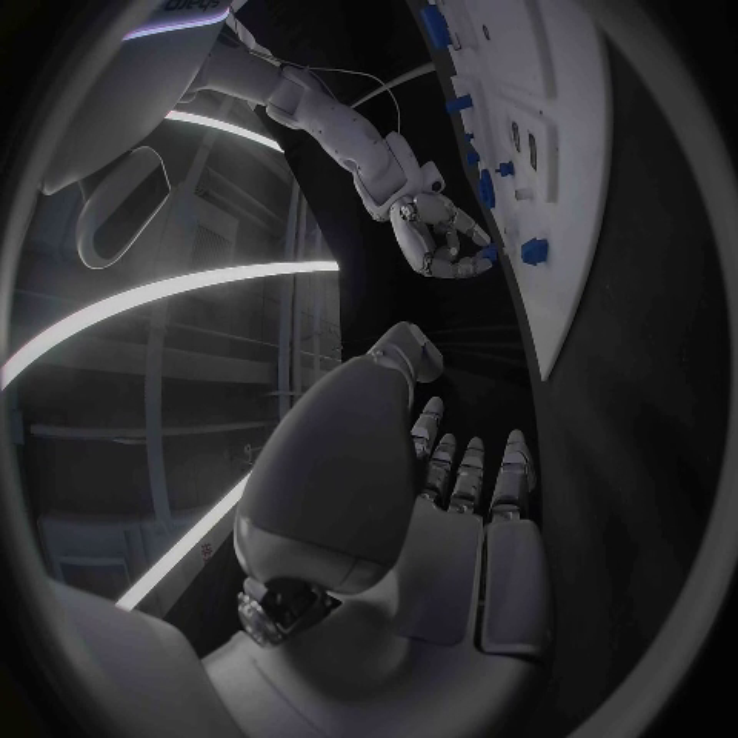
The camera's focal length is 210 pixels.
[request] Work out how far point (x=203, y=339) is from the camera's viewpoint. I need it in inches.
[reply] about 67.0 in
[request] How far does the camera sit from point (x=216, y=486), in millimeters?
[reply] about 1692 mm
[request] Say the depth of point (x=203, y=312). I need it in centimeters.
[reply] about 170.1 cm
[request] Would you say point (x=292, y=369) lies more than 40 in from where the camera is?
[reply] yes
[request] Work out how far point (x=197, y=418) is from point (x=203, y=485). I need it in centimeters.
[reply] about 55.2 cm
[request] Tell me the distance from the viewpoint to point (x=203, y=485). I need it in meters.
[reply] about 1.585 m
